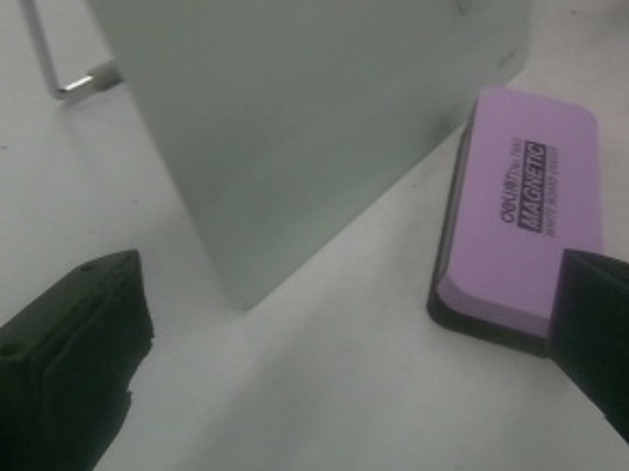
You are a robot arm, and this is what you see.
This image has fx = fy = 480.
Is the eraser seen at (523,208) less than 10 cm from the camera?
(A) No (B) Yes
(A)
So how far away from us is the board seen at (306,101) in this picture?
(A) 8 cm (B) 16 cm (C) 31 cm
(B)
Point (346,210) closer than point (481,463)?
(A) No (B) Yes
(A)
